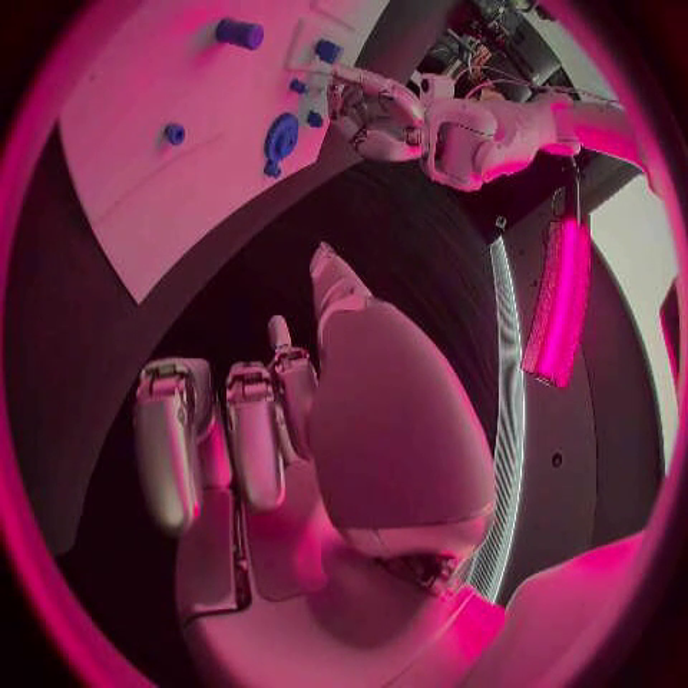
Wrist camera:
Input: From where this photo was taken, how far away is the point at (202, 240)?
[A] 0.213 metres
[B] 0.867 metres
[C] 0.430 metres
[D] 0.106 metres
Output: [A] 0.213 metres
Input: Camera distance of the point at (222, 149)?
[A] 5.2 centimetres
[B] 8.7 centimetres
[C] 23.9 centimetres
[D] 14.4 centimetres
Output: [D] 14.4 centimetres
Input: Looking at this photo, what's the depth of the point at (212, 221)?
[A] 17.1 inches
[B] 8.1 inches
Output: [B] 8.1 inches
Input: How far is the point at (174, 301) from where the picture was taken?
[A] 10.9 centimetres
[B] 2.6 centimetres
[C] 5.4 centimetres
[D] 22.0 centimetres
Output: [D] 22.0 centimetres
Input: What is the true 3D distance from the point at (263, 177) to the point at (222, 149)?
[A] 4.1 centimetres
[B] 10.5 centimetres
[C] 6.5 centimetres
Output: [B] 10.5 centimetres
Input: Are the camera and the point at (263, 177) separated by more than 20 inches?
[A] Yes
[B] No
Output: [B] No
